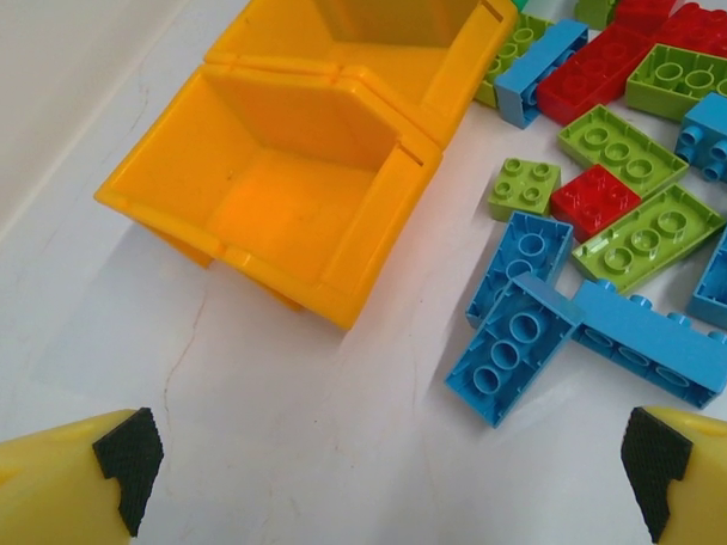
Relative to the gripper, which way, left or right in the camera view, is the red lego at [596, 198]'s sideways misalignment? right
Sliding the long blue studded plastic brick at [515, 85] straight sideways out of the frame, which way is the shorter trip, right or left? right
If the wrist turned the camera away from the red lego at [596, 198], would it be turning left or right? left
